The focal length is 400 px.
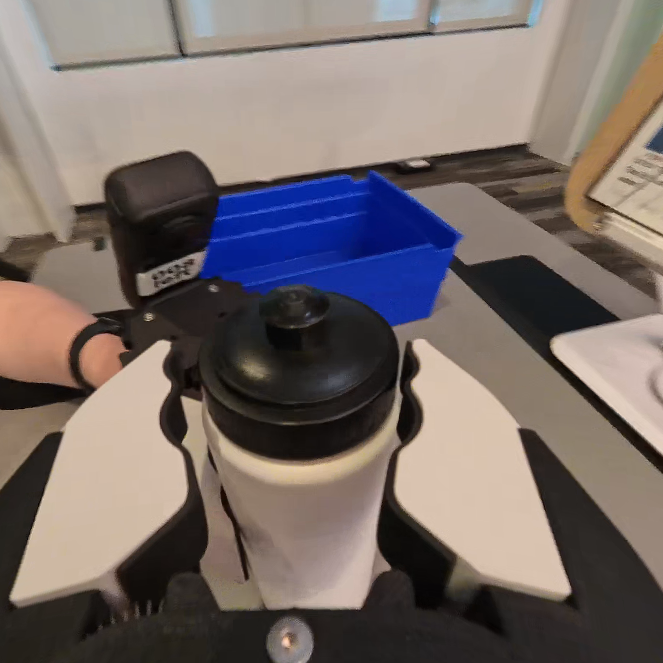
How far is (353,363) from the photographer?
11.9cm

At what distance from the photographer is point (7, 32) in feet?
6.671

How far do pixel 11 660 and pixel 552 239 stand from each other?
2.286ft

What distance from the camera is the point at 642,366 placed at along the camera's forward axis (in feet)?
1.353

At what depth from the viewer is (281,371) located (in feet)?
0.375

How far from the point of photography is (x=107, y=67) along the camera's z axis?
2254mm

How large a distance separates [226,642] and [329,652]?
0.042 feet

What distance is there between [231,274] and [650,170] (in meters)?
0.437

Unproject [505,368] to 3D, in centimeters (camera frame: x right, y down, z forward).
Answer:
(16.9, 4.1, 41.5)

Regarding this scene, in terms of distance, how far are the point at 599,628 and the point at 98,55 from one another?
9.879ft

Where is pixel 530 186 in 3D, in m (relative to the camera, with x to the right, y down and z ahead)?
(1.258, -0.909, 2.824)

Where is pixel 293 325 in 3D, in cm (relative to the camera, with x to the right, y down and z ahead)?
(-1.2, -0.1, 11.6)

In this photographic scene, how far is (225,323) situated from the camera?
0.431 ft

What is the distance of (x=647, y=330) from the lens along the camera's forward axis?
1.490 ft

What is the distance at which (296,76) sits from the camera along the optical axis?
259.6 cm

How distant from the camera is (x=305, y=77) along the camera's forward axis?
2614 mm

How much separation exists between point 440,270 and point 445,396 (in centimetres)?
34.6
